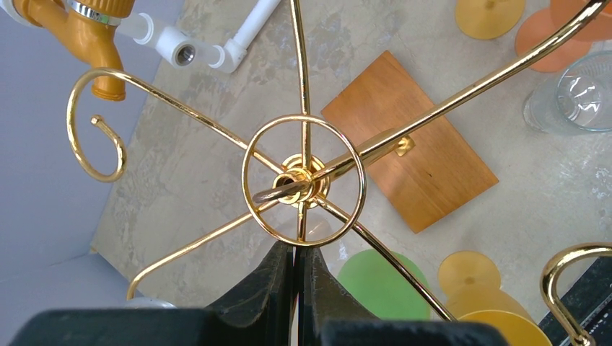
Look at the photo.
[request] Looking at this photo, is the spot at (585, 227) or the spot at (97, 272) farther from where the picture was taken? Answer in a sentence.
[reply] The spot at (97, 272), it's more distant.
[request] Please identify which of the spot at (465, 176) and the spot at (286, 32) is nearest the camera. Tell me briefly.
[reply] Going with the spot at (465, 176).
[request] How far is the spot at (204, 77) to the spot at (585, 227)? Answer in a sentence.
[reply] My estimate is 56.4 cm.
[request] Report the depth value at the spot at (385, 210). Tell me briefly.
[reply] Close to 43.9 cm.
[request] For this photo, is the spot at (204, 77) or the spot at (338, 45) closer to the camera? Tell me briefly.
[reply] the spot at (338, 45)
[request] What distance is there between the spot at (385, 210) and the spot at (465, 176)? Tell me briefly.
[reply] approx 11.5 cm
